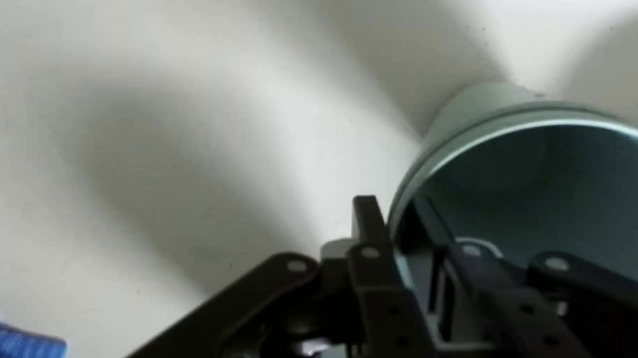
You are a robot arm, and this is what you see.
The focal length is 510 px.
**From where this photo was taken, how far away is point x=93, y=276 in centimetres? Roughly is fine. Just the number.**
28

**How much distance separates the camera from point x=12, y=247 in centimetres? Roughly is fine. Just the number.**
27

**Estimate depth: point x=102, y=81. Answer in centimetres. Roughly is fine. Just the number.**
25

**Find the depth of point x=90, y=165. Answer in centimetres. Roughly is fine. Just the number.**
26

